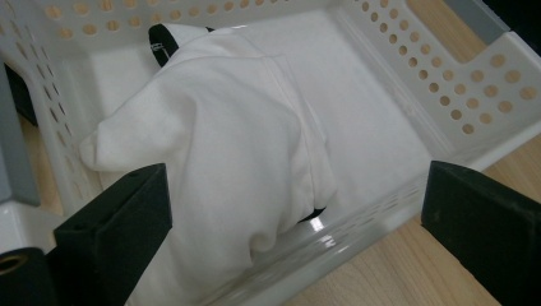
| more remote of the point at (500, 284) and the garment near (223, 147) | garment near (223, 147) |
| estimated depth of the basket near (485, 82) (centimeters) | 20.9 |
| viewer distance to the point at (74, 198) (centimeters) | 12.2 |
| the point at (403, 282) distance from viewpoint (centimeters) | 18.4 |
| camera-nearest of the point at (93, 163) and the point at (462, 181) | point at (462, 181) |
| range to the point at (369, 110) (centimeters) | 24.4 |
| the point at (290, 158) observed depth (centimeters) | 15.8 |
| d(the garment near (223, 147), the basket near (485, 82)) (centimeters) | 20.8 |
